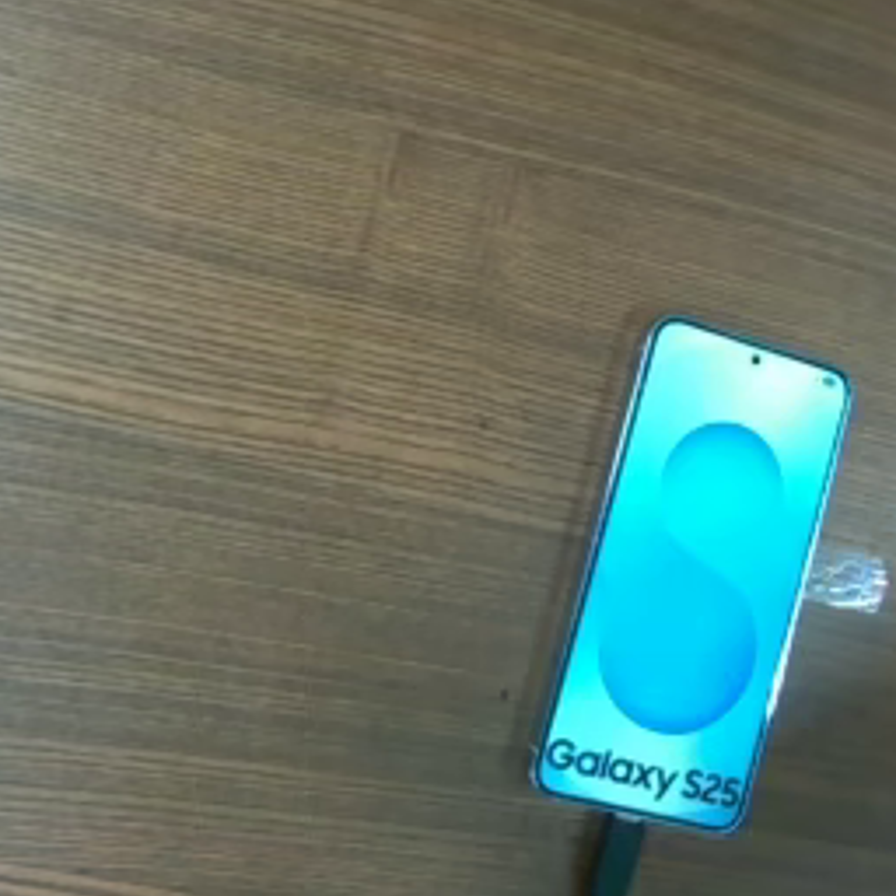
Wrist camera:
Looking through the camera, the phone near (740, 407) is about 34.6cm away.
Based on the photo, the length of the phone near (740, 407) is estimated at 14.6cm.
